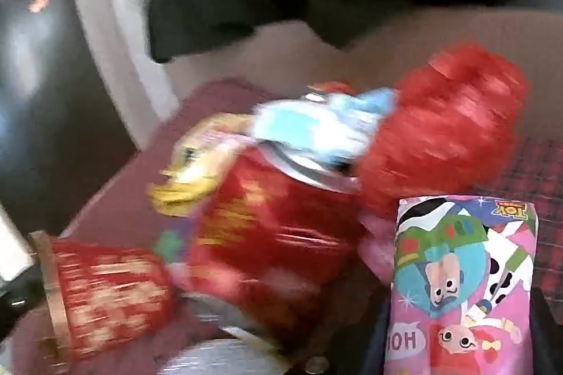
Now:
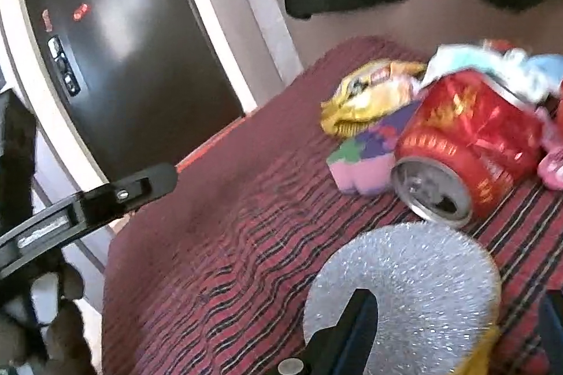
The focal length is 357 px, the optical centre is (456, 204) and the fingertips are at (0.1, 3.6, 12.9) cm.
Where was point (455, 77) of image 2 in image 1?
[247, 157]
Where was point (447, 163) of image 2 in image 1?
[216, 289]
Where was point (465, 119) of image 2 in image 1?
[256, 212]
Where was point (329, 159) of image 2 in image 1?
[150, 255]
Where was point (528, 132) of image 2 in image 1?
[339, 212]
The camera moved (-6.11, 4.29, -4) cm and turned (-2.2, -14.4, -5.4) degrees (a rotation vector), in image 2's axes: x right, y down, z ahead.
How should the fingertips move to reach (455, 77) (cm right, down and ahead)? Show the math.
Same point in image 1: (247, 157)
Lens distortion: too large to triangulate
Estimated depth ≈ 21.9 cm
Right of the camera ≈ -0.1 cm
Down from the camera ≈ -8.2 cm
Offset = (right, down, depth) − fingertips = (-0.1, -8.2, 21.9) − (0.1, 3.6, 12.9) = (-0.2, -11.8, 9.0) cm
Between the fingers? no
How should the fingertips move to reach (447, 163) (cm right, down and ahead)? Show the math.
Same point in image 1: (216, 289)
Lens distortion: too large to triangulate
Estimated depth ≈ 18.3 cm
Right of the camera = (x − centre x) × depth / focal length = (447 − 456) × 18.3 / 357 = -0.5 cm
Down from the camera = (y − centre y) × depth / focal length = (163 − 204) × 18.3 / 357 = -2.1 cm
Offset = (right, down, depth) − fingertips = (-0.5, -2.1, 18.3) − (0.1, 3.6, 12.9) = (-0.6, -5.7, 5.4) cm
Between the fingers? no
